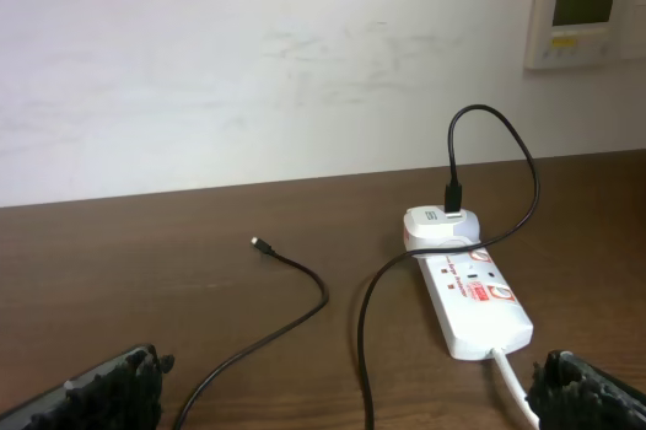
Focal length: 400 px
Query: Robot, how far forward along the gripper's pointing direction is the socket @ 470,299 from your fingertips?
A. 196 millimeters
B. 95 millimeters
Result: A. 196 millimeters
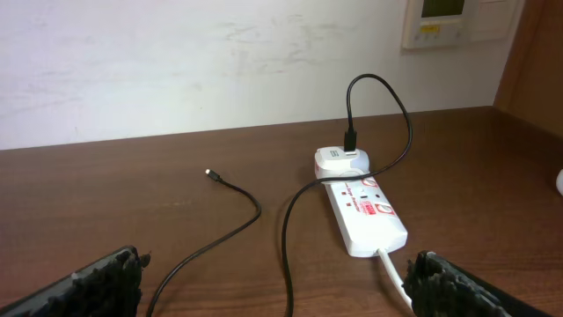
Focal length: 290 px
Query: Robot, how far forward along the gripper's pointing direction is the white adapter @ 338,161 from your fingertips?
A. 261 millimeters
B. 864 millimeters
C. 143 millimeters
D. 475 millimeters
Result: A. 261 millimeters
